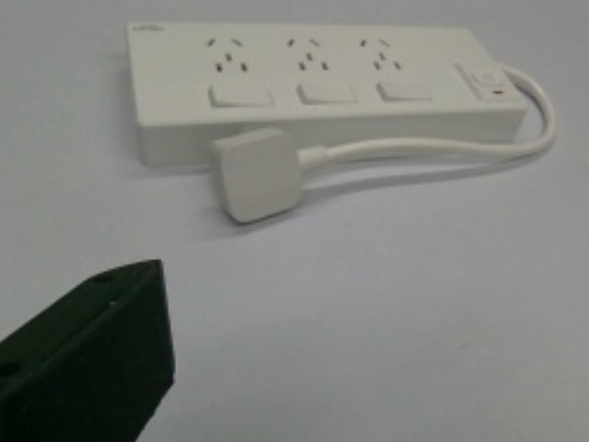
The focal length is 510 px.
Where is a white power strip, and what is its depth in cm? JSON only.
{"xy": [337, 83], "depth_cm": 27.0}
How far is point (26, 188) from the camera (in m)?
0.22
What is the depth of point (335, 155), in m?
0.24
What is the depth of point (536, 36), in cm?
40.3
